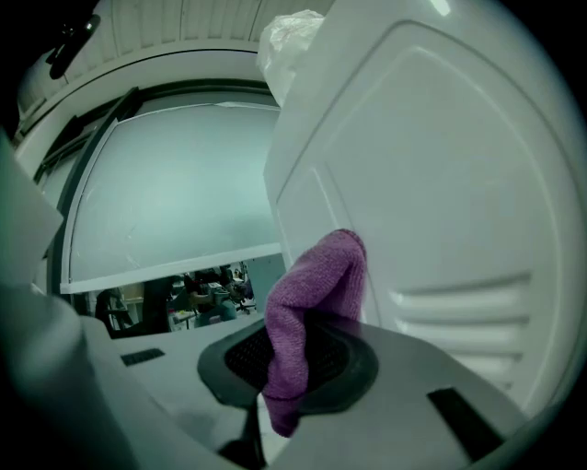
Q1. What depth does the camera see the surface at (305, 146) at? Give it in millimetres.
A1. Its depth is about 107 millimetres.

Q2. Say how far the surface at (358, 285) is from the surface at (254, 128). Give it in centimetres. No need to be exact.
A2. It comes to 111 centimetres.

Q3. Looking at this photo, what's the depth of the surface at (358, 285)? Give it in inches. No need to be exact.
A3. That's 3 inches.

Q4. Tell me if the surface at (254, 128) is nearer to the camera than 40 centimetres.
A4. nope

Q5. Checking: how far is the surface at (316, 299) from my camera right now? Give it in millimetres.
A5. I'd say 72 millimetres.

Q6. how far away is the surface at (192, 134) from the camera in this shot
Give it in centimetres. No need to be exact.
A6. It's 64 centimetres away.

